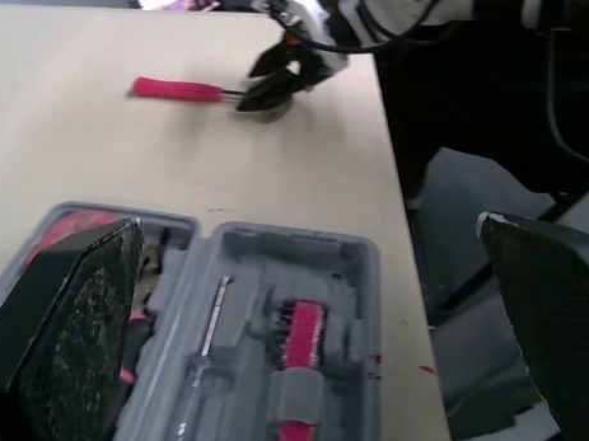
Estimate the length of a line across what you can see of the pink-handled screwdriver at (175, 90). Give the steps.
Real size ≈ 11.5 cm
Edges: (134, 86), (239, 97)
Size in pixels = √((239 - 134)² + (97 - 86)²) = 106 px
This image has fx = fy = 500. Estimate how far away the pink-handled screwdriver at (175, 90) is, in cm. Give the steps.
Depth = focal length × real size / size in pixels = 500 × 11.5 / 106 = 54.2 cm
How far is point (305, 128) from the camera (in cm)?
48.2
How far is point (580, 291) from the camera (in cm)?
7.1
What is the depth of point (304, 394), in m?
0.260
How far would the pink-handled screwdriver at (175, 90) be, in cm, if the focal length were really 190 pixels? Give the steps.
Depth = focal length × real size / size in pixels = 190 × 11.5 / 106 = 20.6 cm
